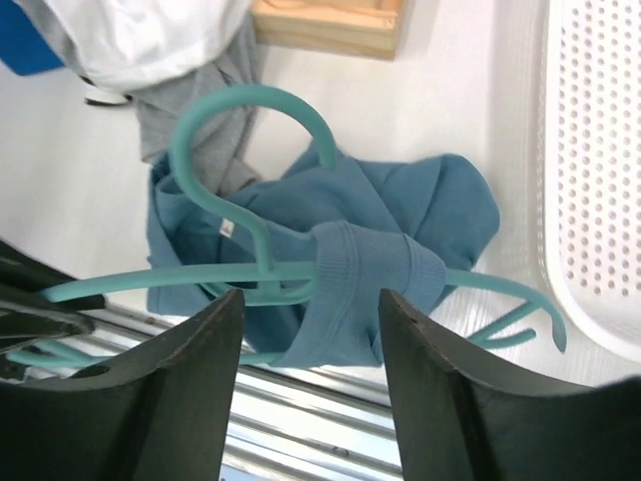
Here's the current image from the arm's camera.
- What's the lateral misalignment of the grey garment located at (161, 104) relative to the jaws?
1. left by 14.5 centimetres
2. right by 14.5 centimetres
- 1.
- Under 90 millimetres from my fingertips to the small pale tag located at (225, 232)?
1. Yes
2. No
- 2.
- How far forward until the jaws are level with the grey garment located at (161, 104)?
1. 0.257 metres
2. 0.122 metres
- 1.
